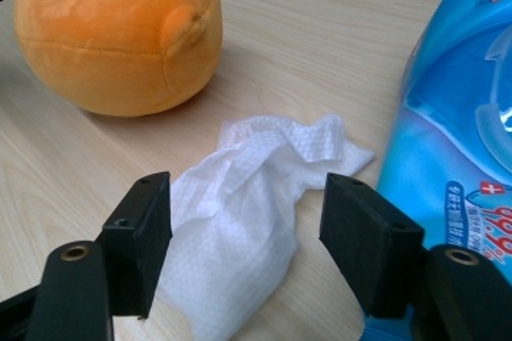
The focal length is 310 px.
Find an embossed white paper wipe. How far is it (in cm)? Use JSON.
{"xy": [235, 194], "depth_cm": 15.6}
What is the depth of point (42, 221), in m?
0.204
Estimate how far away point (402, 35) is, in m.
0.262
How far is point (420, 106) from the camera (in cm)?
14.1
